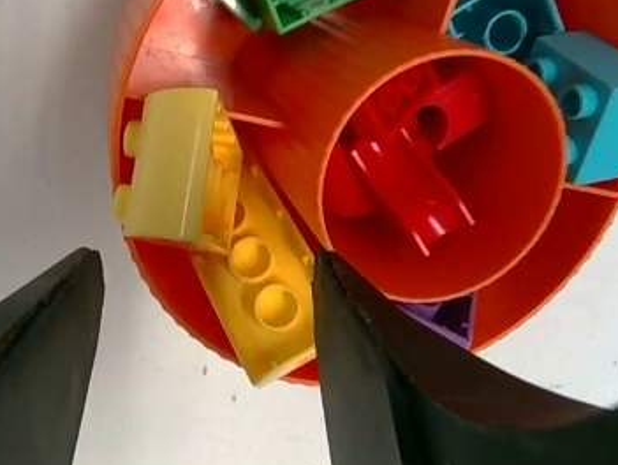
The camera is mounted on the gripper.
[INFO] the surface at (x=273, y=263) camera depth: 20 centimeters
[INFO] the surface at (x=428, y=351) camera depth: 9 centimeters
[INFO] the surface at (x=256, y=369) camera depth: 19 centimeters
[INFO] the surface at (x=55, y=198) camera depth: 26 centimeters
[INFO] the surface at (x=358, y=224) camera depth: 19 centimeters
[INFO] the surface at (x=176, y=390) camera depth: 31 centimeters
